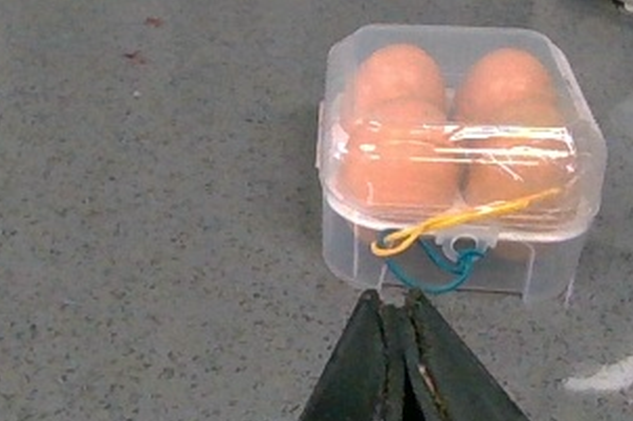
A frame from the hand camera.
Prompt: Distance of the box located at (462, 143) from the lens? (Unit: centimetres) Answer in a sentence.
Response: The camera sees the box located at (462, 143) at a depth of 28.6 centimetres.

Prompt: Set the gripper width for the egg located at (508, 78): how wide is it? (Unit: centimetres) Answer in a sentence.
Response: The egg located at (508, 78) has a width of 3.7 centimetres.

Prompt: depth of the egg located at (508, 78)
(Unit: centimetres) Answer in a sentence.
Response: The egg located at (508, 78) sits 31.9 centimetres from the camera.

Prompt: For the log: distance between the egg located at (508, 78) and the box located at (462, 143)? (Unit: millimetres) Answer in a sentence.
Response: Between the egg located at (508, 78) and the box located at (462, 143), the distance is 48 millimetres.

